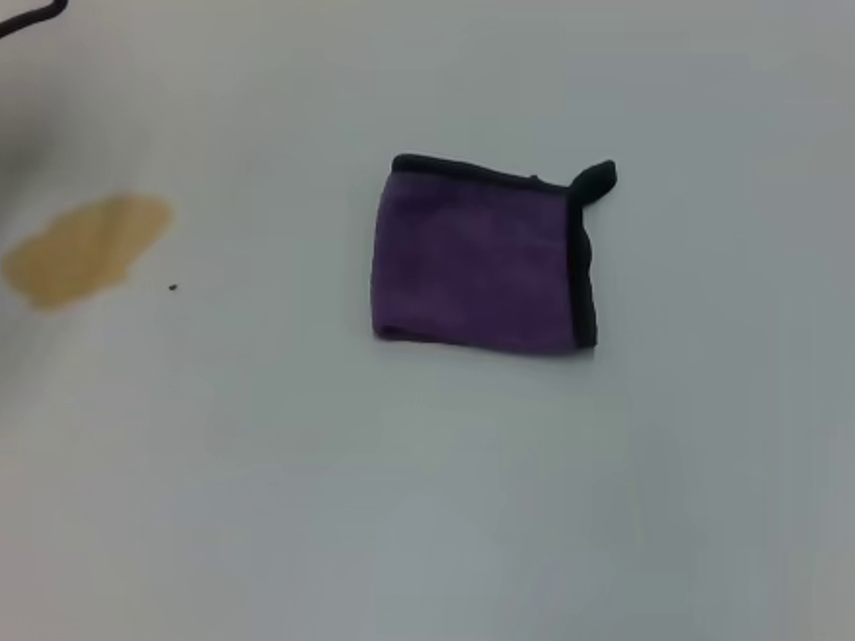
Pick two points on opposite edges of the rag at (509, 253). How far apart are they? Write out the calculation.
Physical span ≈ 11.1 cm
Edges: (375, 243), (591, 260)
Apparent span = sqrt((591 - 375)^2 + (260 - 243)^2) = 217 px
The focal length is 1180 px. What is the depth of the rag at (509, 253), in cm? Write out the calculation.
Depth = focal length * physical span / apparent span = 1180 * 11.1 / 217 = 60.4 cm
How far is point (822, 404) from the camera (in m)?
0.587
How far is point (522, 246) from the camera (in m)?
0.613
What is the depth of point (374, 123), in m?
0.671
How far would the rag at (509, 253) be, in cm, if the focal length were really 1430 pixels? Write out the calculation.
Depth = focal length * physical span / apparent span = 1430 * 11.1 / 217 = 73.1 cm
